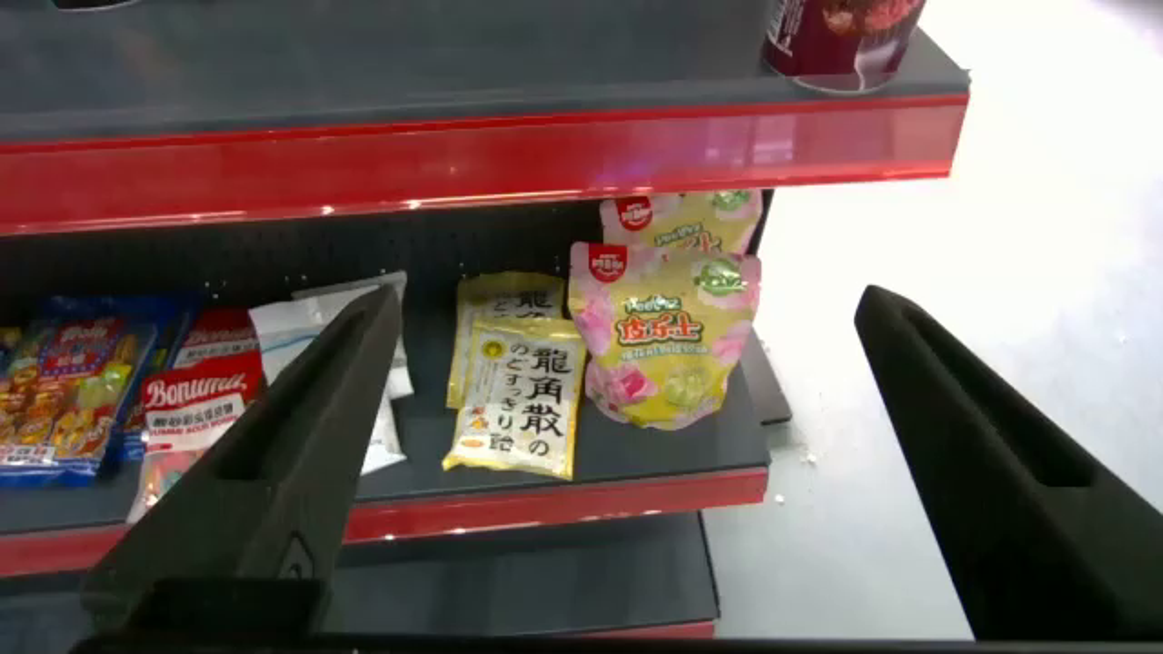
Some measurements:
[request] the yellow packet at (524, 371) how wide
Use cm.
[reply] My estimate is 11.7 cm.
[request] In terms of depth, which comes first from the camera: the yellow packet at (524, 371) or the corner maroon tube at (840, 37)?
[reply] Going with the corner maroon tube.
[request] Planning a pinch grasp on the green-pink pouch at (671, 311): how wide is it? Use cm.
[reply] About 15.6 cm.
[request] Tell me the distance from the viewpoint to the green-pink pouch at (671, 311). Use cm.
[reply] Roughly 54.0 cm from the viewpoint.
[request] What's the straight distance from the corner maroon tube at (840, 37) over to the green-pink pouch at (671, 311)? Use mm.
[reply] About 305 mm apart.
